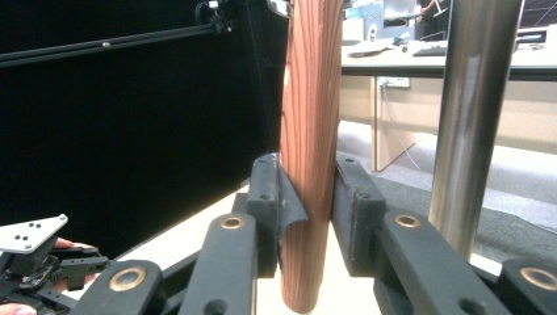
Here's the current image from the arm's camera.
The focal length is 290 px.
<question>Point to the brown wooden handle, then give the depth in centimeters.</question>
<answer>[309, 118], 8.6 centimetres</answer>
<question>what is distance of the point at [367, 184] to the camera
I need it in centimeters.</question>
<answer>roughly 8.3 centimetres</answer>
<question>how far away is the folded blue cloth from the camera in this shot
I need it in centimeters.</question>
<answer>not in the image</answer>
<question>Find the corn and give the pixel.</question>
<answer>not in view</answer>
<question>distance from camera to the point at [142, 125], in centimeters?</question>
<answer>roughly 126.3 centimetres</answer>
